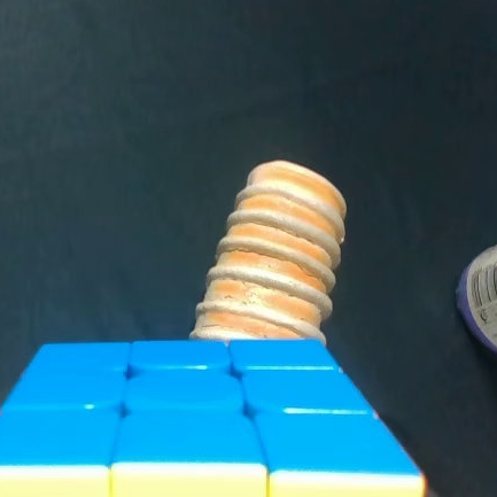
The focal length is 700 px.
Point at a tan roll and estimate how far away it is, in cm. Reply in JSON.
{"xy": [277, 259], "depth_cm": 34.3}
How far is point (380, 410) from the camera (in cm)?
37.2
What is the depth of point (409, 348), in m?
0.39
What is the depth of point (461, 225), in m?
0.42
